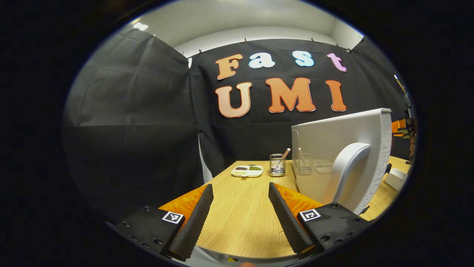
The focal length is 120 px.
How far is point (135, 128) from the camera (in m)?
0.48
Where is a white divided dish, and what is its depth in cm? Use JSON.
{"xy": [249, 173], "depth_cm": 56.6}
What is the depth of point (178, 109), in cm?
84.8
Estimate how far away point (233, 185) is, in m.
0.45
